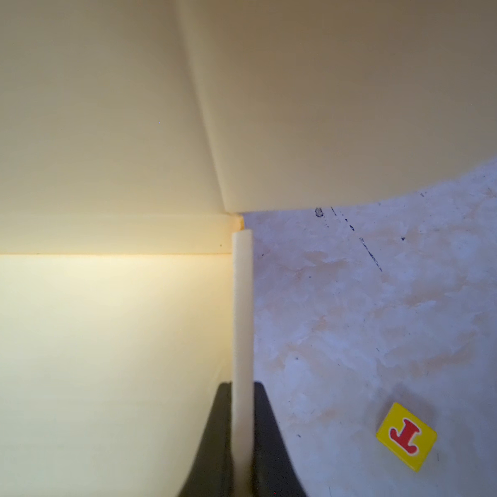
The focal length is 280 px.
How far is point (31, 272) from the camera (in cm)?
13.4
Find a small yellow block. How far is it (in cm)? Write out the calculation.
Position in the image: (404, 433)
Edges: (394, 452), (419, 419)
Apparent size = sqrt((419 - 394)^2 + (452 - 419)^2) = 41 px
Actual size: about 2.8 cm
Distance = focal length * actual size / apparent size = 280 * 2.8 / 41 = 19.1 cm
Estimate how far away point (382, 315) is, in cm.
26.0
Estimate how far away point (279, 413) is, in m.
0.253
